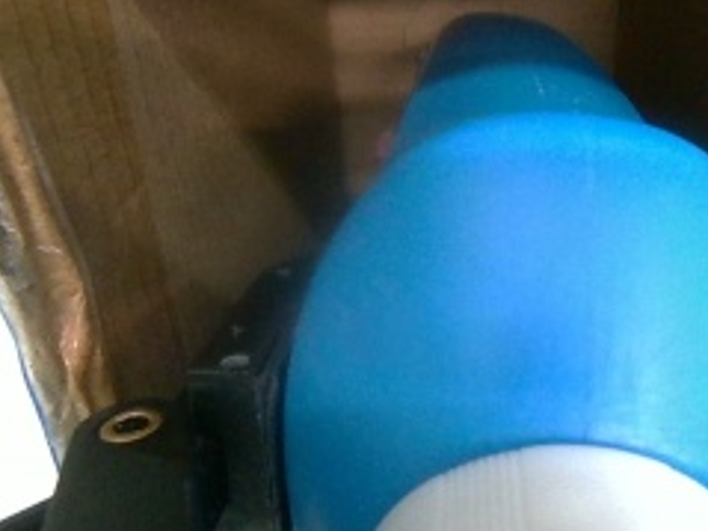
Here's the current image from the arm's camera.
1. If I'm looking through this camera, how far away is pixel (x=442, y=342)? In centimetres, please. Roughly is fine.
Roughly 6 cm
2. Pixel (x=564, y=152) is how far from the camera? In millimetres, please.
Roughly 62 mm
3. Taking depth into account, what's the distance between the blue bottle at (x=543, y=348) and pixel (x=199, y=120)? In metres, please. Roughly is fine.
Roughly 0.07 m
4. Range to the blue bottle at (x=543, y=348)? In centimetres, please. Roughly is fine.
Roughly 6 cm
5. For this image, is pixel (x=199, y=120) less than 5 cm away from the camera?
No
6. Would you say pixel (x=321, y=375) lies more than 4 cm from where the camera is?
Yes
